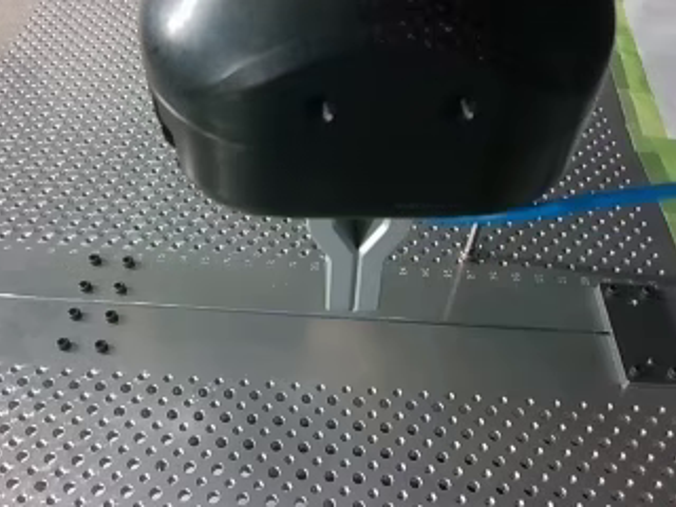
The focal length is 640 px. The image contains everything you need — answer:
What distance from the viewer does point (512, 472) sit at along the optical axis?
462mm

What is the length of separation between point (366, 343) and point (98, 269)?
0.247 metres

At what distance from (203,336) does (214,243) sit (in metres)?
0.104

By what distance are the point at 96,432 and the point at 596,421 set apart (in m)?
0.373

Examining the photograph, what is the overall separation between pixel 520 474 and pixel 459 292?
6.50 inches

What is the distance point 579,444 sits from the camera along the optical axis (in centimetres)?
47.9

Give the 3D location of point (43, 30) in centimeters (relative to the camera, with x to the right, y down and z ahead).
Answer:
(-37.7, -28.5, 81.5)

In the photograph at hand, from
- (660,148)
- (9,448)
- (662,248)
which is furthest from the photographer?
(660,148)

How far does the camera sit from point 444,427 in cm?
48.1

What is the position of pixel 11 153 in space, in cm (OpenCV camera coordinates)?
(-34.0, -10.5, 65.7)

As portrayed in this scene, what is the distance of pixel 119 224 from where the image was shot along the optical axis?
59.9 centimetres

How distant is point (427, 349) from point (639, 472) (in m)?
0.172

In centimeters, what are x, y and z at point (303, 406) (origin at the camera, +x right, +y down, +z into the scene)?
(-2.7, 11.7, 48.4)

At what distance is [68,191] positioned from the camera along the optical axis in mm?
625

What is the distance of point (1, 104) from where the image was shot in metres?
0.710

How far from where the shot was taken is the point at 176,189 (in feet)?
2.089

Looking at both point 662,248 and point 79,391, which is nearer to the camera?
point 79,391

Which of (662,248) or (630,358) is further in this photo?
(662,248)

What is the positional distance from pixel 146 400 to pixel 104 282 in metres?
0.128

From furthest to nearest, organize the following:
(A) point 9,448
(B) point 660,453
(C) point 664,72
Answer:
1. (C) point 664,72
2. (B) point 660,453
3. (A) point 9,448

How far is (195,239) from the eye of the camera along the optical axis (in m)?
0.592

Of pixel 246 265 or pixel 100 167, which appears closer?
pixel 246 265

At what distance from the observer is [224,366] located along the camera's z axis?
50.4 centimetres
